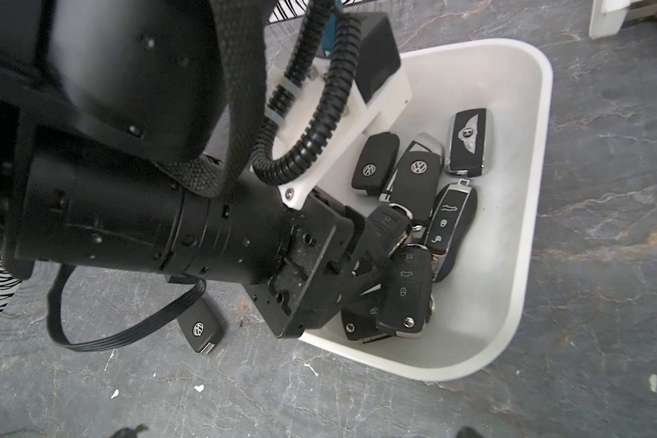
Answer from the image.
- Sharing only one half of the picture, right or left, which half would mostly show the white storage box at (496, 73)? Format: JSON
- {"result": "right"}
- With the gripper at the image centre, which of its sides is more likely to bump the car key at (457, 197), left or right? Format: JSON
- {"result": "right"}
